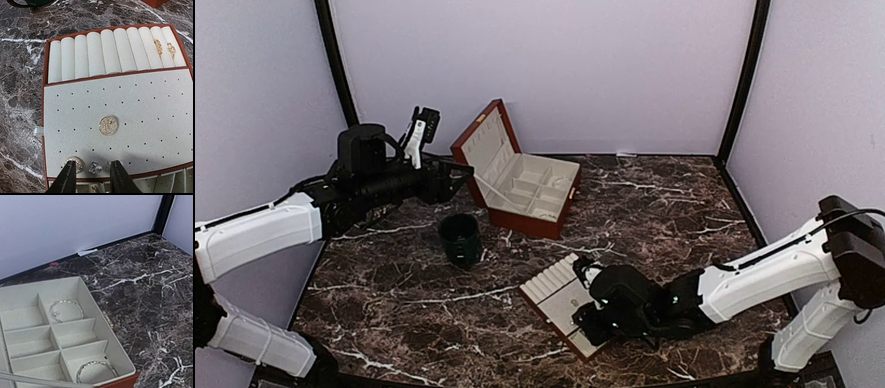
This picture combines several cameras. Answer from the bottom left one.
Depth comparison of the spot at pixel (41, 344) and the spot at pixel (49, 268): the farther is the spot at pixel (49, 268).
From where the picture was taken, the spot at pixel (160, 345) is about forty-seven centimetres away.
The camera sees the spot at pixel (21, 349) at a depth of forty-one centimetres.
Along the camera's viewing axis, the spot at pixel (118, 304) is fifty-four centimetres out.
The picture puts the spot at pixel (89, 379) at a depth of thirty-nine centimetres.
